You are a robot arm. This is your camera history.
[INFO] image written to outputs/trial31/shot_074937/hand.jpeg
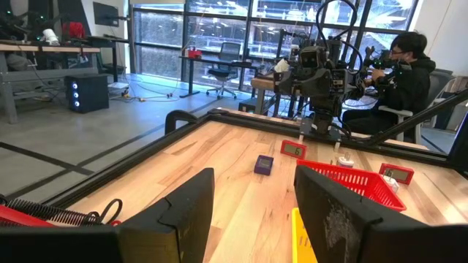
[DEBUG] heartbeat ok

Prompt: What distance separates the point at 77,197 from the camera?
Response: About 35.4 cm.

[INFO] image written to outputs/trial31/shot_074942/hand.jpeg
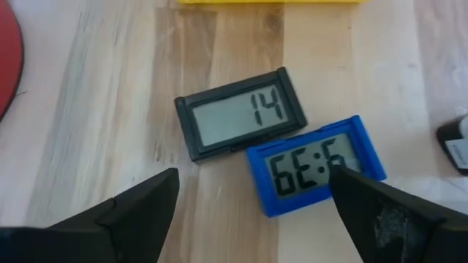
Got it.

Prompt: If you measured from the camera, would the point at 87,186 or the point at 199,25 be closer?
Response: The point at 87,186.

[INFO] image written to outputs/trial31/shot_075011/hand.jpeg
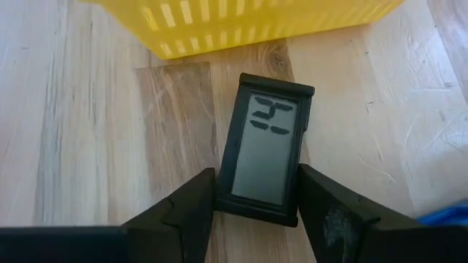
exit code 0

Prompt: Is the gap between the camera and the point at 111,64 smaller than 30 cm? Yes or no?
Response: Yes.

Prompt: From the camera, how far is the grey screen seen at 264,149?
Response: About 10.3 cm.

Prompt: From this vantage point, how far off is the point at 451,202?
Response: About 11.1 cm.

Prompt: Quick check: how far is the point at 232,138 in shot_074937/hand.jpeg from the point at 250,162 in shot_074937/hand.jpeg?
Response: About 15.4 cm.

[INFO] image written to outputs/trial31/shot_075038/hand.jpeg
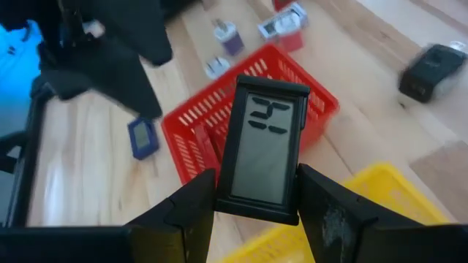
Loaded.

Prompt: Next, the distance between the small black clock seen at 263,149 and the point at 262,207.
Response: About 2.4 cm.

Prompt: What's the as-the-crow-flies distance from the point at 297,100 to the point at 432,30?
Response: About 24.9 cm.

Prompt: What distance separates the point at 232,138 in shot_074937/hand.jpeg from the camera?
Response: About 68.9 cm.

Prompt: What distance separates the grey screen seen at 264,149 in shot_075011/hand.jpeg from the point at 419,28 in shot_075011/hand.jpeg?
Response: About 12.2 cm.

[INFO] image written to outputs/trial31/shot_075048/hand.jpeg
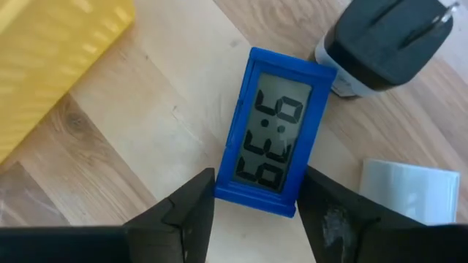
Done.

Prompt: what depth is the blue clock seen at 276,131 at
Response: About 9.7 cm.

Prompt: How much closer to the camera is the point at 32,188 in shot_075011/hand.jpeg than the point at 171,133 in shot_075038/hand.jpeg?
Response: 14.4 cm.

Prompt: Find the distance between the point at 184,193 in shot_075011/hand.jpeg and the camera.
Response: About 7.6 cm.

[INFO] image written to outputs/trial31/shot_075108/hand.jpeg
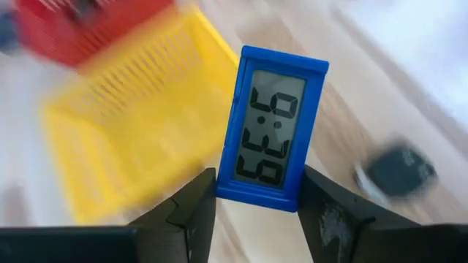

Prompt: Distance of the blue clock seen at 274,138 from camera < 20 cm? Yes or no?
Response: Yes.

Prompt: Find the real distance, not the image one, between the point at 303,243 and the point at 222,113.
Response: About 12.9 cm.

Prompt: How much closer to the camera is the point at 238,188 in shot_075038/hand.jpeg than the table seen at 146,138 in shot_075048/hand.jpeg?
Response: 2.2 cm.

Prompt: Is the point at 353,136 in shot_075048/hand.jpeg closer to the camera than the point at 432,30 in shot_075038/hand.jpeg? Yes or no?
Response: Yes.

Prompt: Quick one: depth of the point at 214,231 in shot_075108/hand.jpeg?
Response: About 19.3 cm.

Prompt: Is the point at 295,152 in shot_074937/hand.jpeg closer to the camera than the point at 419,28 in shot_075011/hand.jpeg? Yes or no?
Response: No.

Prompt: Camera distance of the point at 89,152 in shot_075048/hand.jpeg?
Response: About 12.3 cm.

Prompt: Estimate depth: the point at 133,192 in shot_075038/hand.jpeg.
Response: About 31.1 cm.

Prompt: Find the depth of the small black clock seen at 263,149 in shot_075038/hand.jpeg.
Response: About 10.4 cm.

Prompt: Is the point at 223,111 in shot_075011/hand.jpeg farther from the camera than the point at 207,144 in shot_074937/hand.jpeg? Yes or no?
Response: No.

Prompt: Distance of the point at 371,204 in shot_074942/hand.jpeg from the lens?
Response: About 7.9 cm.

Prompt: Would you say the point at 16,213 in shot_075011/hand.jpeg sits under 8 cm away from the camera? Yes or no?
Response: No.

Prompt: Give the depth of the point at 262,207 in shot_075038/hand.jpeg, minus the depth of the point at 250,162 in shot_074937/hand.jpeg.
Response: -45.4 cm.

